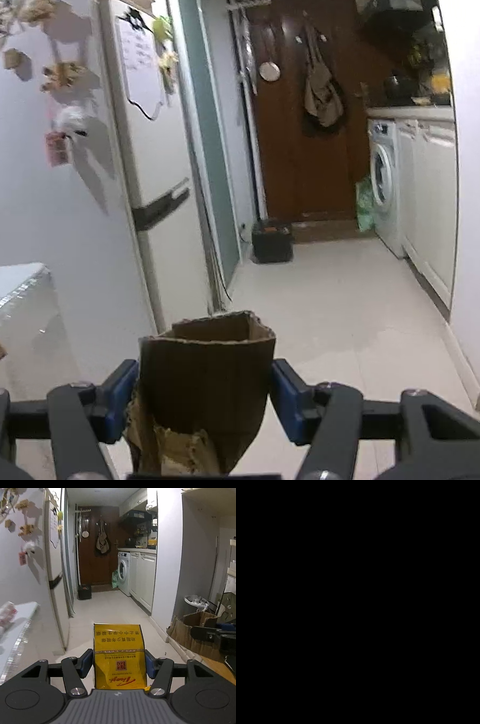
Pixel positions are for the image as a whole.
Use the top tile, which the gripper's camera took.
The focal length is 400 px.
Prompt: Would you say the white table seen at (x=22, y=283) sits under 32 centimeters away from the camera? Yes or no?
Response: no

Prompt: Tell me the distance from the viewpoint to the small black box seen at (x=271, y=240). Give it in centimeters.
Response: Somewhere near 256 centimeters.

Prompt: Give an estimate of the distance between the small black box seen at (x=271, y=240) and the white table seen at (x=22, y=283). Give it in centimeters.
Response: That's roughly 211 centimeters.

